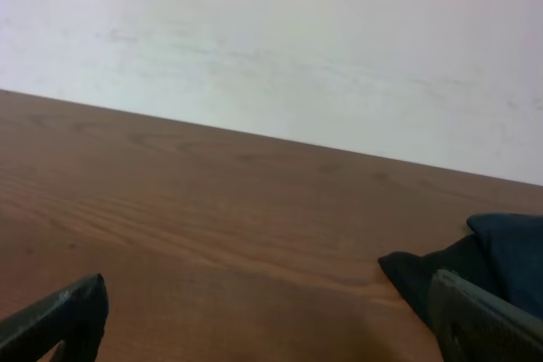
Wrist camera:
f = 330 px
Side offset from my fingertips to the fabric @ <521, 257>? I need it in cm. Right 27.6 cm
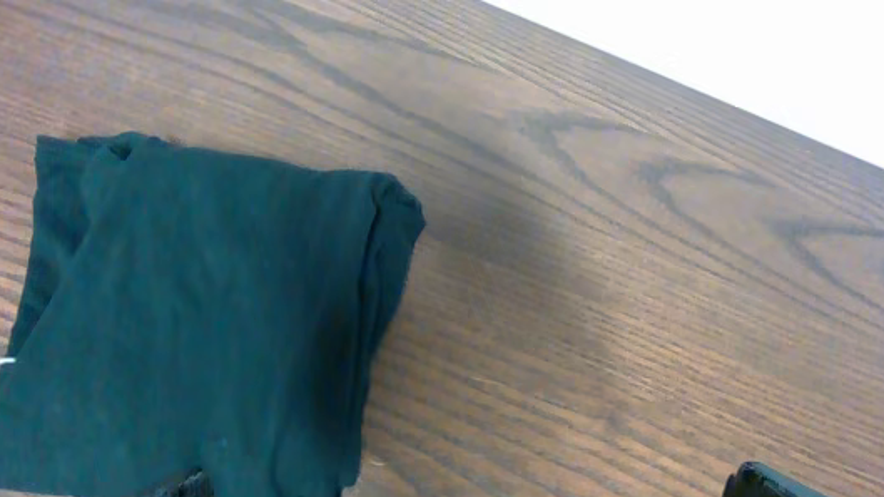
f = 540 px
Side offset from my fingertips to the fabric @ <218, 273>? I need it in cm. Left 12.5 cm
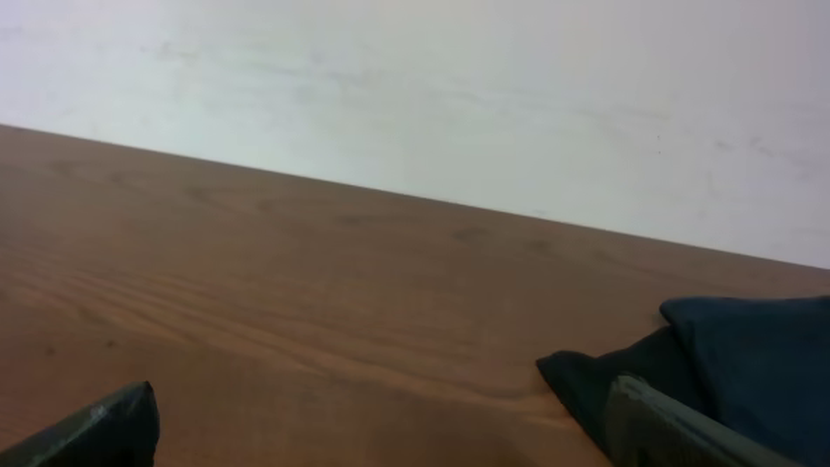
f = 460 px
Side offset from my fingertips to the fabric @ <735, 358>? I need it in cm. Right 27.6 cm
